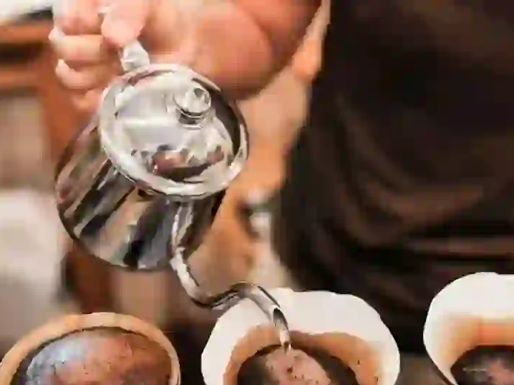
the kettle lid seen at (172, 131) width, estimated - 95 mm
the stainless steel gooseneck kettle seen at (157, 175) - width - 121 mm
